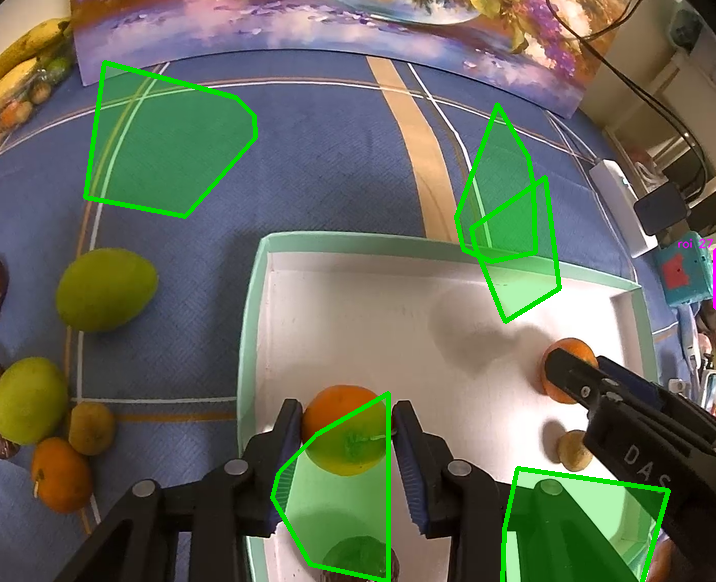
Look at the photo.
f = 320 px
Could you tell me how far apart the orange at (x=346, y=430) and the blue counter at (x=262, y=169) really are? 14.4 cm
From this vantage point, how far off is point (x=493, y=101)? 26.9 cm
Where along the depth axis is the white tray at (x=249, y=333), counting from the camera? 10.9 cm
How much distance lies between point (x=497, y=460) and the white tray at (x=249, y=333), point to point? 14.0 cm
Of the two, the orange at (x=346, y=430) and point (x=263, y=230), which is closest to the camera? The orange at (x=346, y=430)
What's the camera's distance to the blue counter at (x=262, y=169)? 16.5 cm
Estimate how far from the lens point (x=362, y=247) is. 13.8 cm
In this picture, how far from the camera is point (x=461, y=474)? 6.7 cm
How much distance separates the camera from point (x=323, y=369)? 13.5 cm
